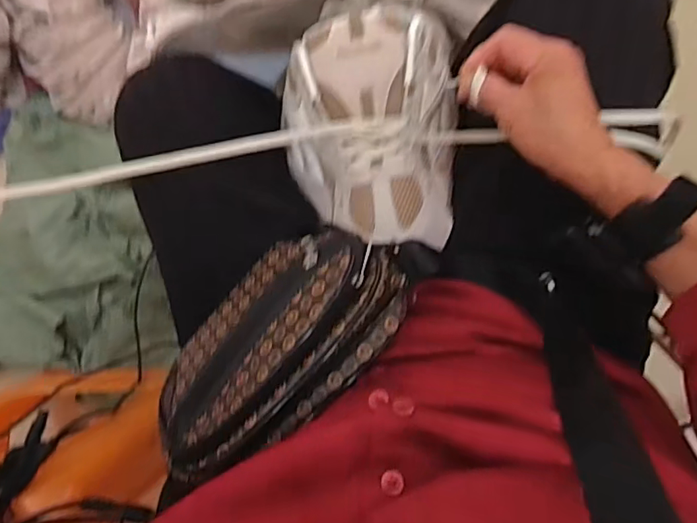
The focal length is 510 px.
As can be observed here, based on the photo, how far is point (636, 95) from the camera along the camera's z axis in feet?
1.501

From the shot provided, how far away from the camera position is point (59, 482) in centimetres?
43.6

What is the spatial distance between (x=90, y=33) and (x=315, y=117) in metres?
0.553

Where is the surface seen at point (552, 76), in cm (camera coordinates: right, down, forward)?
(13.9, -12.7, 36.7)

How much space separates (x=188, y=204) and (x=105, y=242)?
51.1 centimetres

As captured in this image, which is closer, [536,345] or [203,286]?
[536,345]

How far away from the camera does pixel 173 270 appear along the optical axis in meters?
0.495

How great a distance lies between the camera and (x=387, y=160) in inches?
18.57

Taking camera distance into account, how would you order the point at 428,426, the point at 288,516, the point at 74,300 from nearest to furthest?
the point at 288,516
the point at 428,426
the point at 74,300

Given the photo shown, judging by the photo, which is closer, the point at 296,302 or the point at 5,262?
the point at 296,302

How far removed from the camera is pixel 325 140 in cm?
47.7

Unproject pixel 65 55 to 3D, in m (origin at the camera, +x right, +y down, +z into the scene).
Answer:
(-0.465, -0.340, 0.797)

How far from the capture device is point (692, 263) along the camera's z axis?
352 mm

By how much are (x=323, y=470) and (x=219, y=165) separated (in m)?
0.301

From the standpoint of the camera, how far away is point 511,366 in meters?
0.348

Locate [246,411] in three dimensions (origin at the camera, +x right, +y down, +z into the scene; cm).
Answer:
(-6.9, 10.1, 33.6)

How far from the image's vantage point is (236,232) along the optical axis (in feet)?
1.572

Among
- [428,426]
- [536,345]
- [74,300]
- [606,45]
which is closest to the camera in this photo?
[428,426]

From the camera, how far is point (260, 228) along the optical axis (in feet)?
1.581

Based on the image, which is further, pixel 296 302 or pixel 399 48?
pixel 399 48

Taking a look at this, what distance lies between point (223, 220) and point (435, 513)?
316mm

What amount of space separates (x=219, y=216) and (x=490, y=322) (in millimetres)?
258

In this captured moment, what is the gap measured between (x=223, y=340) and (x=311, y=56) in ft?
0.841
